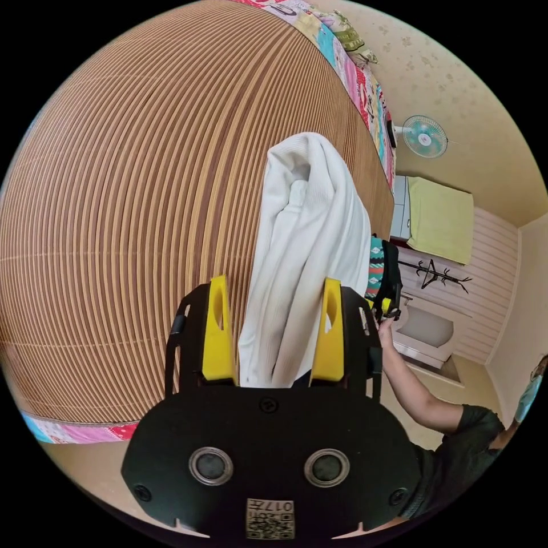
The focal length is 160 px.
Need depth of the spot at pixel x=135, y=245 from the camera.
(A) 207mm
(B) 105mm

B

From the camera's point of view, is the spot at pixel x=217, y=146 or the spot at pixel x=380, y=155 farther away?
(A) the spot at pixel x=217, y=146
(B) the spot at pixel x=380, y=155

B

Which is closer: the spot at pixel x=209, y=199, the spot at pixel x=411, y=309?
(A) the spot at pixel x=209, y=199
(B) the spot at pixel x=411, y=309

A

